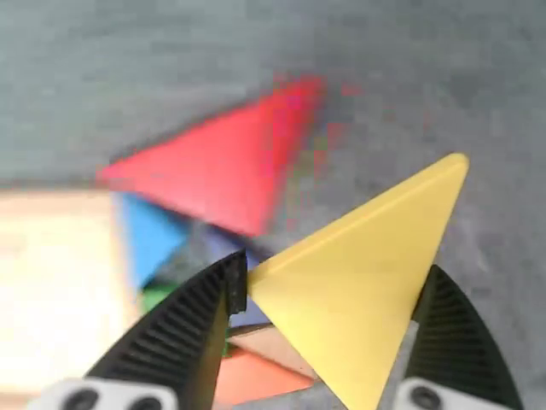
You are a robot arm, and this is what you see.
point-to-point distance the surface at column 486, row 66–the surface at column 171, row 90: 4.7 inches
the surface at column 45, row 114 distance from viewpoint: 6.3 inches
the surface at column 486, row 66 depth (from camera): 5.6 inches
